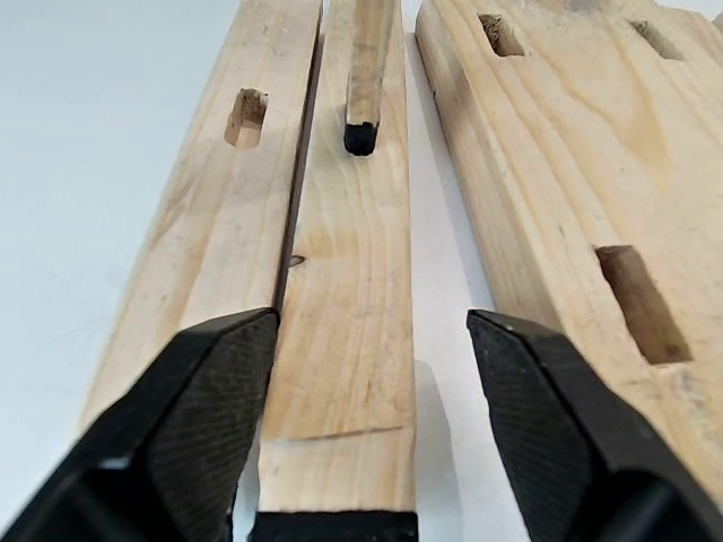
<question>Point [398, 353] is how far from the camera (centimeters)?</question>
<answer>Roughly 9.0 cm.</answer>
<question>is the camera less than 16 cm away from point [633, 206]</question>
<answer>Yes</answer>
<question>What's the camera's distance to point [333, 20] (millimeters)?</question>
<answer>I'd estimate 166 mm.</answer>
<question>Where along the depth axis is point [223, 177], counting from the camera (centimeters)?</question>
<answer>I'd estimate 12.0 cm.</answer>
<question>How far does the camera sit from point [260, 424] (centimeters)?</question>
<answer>I'd estimate 8.5 cm.</answer>
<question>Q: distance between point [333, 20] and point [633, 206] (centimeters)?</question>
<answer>About 15.6 cm.</answer>
